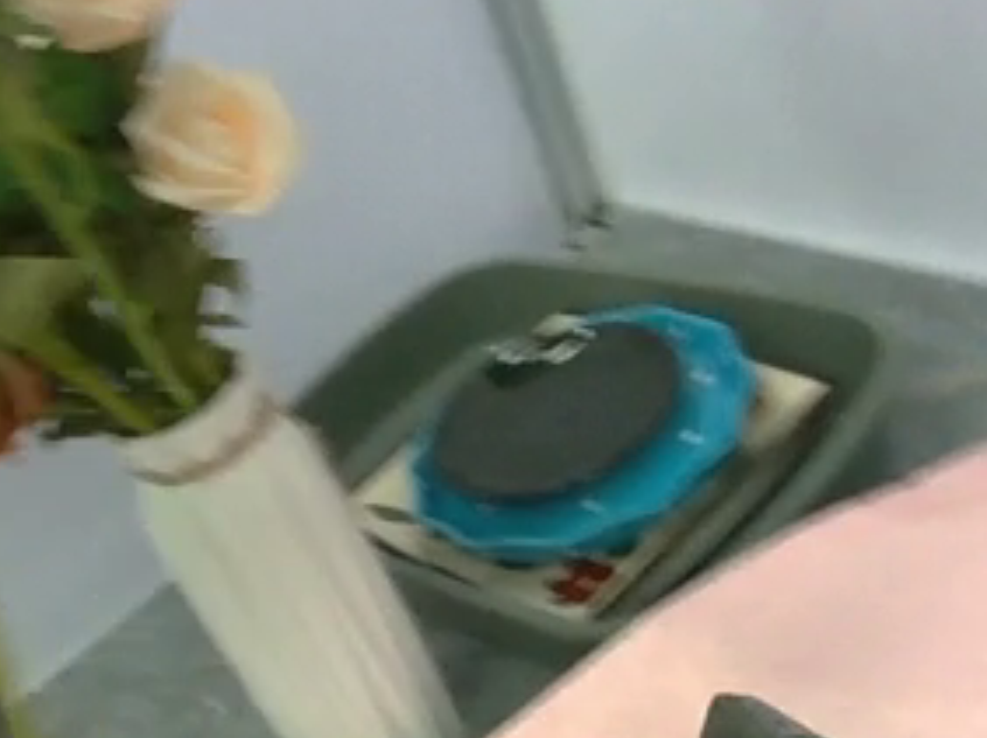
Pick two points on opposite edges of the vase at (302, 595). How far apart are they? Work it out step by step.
Real size ≈ 8.0 cm
Edges: (218, 644), (376, 553)
Size in the image = √((376 − 218)² + (644 − 553)²) = 182 px
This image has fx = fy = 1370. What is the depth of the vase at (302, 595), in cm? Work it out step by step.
Distance from the camera = focal length × real size / size in the image = 1370 × 8.0 / 182 = 60.2 cm
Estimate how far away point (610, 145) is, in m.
1.016
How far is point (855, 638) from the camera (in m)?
0.584
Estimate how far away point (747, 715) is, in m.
0.135
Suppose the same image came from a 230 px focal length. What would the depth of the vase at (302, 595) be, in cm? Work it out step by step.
Distance from the camera = focal length × real size / size in the image = 230 × 8.0 / 182 = 10.1 cm
